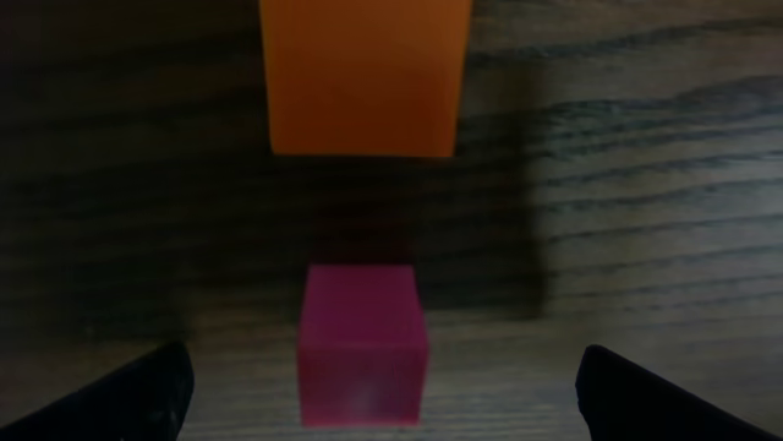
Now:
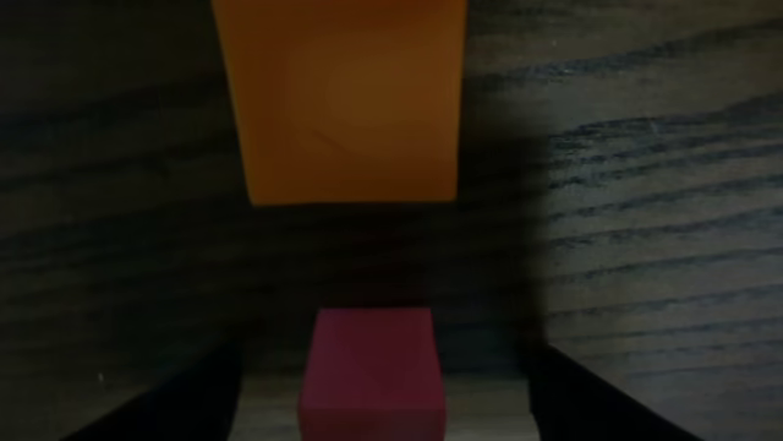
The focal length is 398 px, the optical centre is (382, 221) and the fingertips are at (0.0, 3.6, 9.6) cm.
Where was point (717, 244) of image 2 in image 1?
[660, 215]
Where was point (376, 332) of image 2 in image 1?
[364, 286]
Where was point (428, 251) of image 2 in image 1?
[417, 212]
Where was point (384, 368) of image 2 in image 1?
[374, 316]
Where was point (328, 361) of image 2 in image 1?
[321, 310]
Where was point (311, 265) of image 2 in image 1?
[304, 223]
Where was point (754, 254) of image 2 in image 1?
[689, 225]
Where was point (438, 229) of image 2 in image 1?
[427, 192]
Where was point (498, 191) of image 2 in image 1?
[481, 160]
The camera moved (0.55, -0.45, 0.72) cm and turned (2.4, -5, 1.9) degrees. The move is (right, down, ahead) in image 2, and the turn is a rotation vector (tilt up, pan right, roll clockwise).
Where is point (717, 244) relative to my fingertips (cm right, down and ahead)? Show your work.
Match in image 1: (660, 215)
Lens distortion: small
Without the rotation = (660, 215) rotated by (-2.4, 5, -1.9) degrees = (715, 221)
Parallax in y = 221 - 244 = -23 px
Pixels from centre = 221 - 221 = 0 px
Depth = (focal length × move down - pixels from centre × move ahead) / parallax = (398 × (-0.45) - 0 × 0.72) / (-23) = (-179.1 - 0) / (-23) = -179.1 / (-23) = 7.8 cm
Right of the camera = (x - centre x) × depth / focal length = (717 - 382) × 7.8 / 398 = 6.6 cm
Down from the camera = (y - centre y) × depth / focal length = (244 - 221) × 7.8 / 398 = 0.5 cm
Offset = (right, down, depth) - fingertips = (6.6, 0.5, 7.8) - (0.0, 3.6, 9.6) = (6.6, -3.1, -1.8) cm
Would closing now pinch that exact spot? no
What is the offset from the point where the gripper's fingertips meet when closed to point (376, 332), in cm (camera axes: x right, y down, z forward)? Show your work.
Match in image 1: (364, 286)
Lens distortion: small
Without the rotation = (364, 286) rotated by (-2.4, 5, -1.9) degrees = (401, 303)
Parallax in y = 303 - 332 = -29 px
Pixels from centre = 303 - 221 = 82 px
Depth = (focal length × move down - pixels from centre × move ahead) / parallax = (398 × (-0.45) - 82 × 0.72) / (-29) = (-179.1 - 59.04) / (-29) = -238.14 / (-29) = 8.2 cm
Right of the camera = (x - centre x) × depth / focal length = (376 - 382) × 8.2 / 398 = -0.1 cm
Down from the camera = (y - centre y) × depth / focal length = (332 - 221) × 8.2 / 398 = 2.3 cm
Offset = (right, down, depth) - fingertips = (-0.1, 2.3, 8.2) - (0.0, 3.6, 9.6) = (-0.1, -1.3, -1.4) cm
Would closing now pinch that exact spot? maybe
